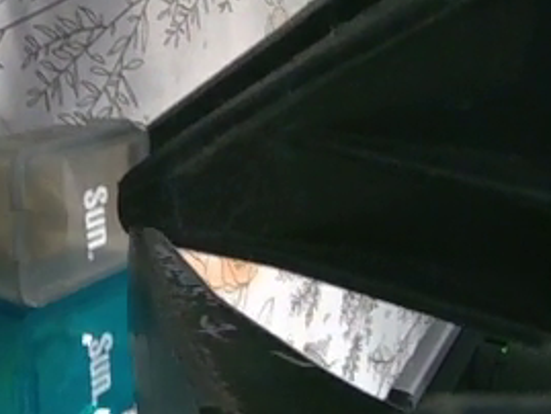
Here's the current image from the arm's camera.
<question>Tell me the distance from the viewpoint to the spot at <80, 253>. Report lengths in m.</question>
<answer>I'd say 0.156 m.</answer>
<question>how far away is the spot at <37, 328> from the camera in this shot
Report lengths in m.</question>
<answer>It's 0.149 m away.</answer>
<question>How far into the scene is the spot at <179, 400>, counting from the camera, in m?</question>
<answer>Approximately 0.080 m.</answer>
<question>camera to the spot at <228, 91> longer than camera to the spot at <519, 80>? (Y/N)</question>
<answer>Y</answer>
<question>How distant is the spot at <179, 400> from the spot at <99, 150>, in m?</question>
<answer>Close to 0.085 m.</answer>
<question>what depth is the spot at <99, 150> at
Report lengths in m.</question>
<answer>About 0.157 m.</answer>
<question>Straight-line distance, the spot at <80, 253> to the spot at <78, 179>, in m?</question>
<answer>Estimated: 0.013 m.</answer>
